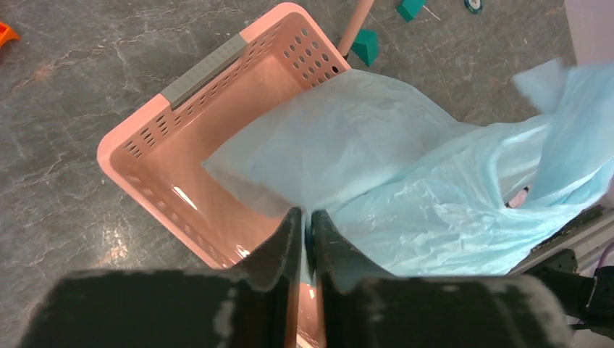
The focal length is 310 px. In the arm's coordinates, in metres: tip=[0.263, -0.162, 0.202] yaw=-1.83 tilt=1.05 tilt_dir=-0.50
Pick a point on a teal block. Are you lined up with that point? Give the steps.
Teal block: pixel (365, 50)
Where the gripper would land, going straight down: (239, 214)
Gap right in the image ~ 0.145 m
Gap up in the image ~ 0.201 m
Image right, in the arm's axes = (cos(yaw), sin(yaw)) = (cos(-1.83), sin(-1.83)) = (-0.256, -0.967)
Image up, in the arm's axes = (-sin(yaw), cos(yaw)) = (0.967, -0.256)
Move = gap right * image right + gap up * image up = 0.145 * (-0.256, -0.967) + 0.201 * (0.967, -0.256) = (0.157, -0.192) m
Target = tip + move = (0.263, -0.162) + (0.157, -0.192) = (0.420, -0.354) m
Distance to move = sqrt(0.157**2 + (-0.192)**2) = 0.248 m
Lined up (within 0.02 m)? 0.248 >= 0.02, so no
